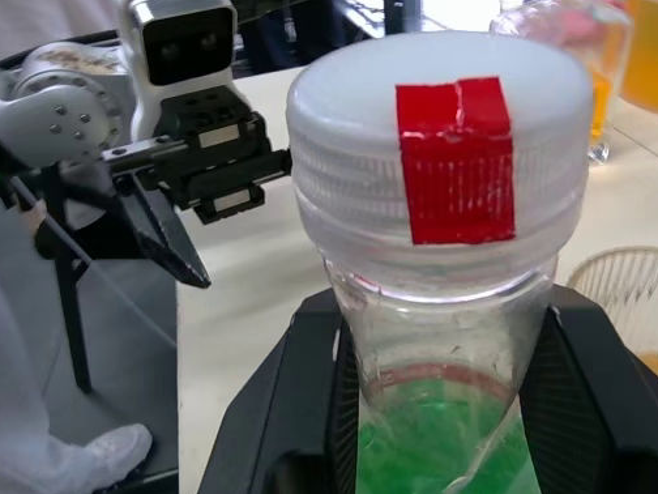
the white cap grasp width (m): 0.04
the white cap depth (m): 0.06
